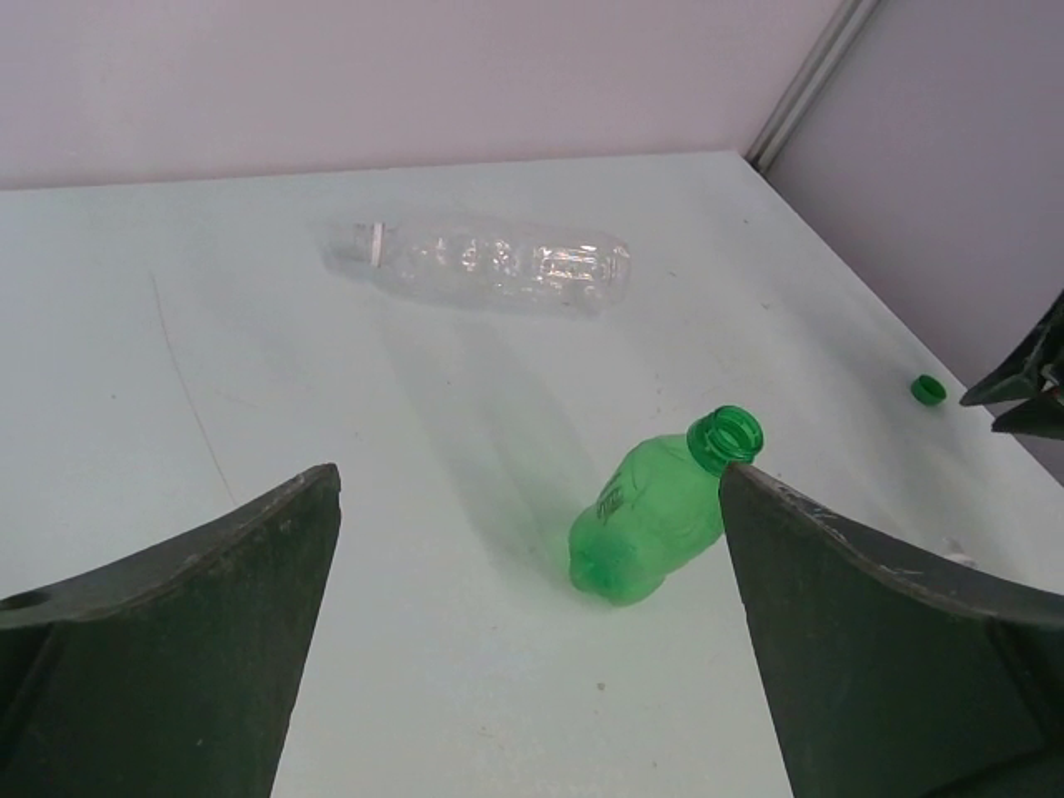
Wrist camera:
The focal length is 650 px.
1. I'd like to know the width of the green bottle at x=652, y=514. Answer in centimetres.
5.8 centimetres.
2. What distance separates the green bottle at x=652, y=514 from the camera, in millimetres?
312 millimetres.
